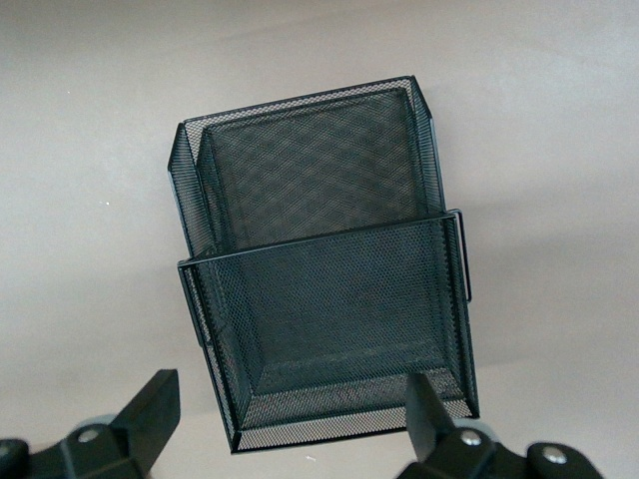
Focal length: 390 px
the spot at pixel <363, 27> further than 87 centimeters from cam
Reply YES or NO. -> NO
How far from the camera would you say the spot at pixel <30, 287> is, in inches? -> 20.3 inches
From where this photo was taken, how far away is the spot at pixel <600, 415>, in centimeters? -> 52.6 centimeters
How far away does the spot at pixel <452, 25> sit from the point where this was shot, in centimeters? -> 43.7 centimeters
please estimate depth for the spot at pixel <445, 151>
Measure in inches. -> 18.3 inches
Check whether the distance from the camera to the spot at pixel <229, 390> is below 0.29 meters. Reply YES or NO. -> NO
